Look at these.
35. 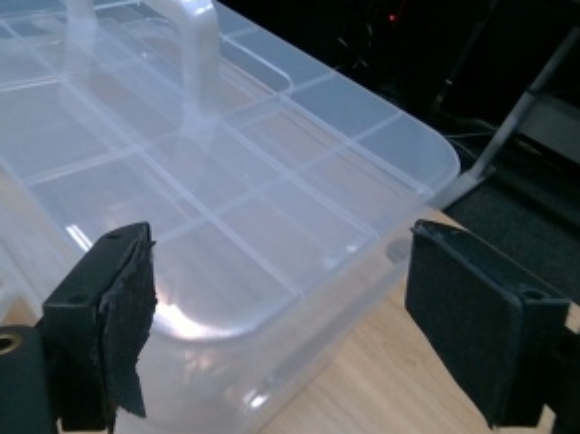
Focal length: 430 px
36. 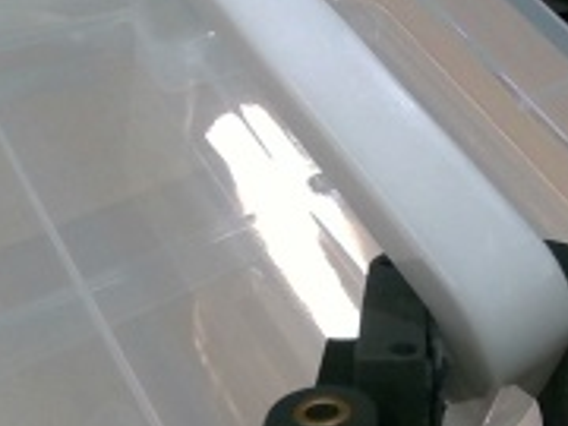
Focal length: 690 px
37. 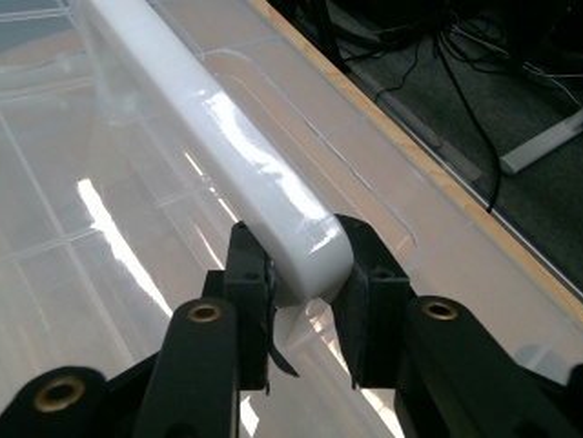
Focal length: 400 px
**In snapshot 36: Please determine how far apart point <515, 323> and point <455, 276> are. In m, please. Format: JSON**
{"result_m": 0.01}

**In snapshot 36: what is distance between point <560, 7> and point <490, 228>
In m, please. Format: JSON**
{"result_m": 1.59}

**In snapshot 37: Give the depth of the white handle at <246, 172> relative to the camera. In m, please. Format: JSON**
{"result_m": 0.09}

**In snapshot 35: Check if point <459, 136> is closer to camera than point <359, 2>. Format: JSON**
{"result": false}

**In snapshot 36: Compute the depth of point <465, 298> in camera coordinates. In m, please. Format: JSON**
{"result_m": 0.08}

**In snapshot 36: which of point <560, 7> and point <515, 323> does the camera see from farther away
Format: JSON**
{"result": "point <560, 7>"}

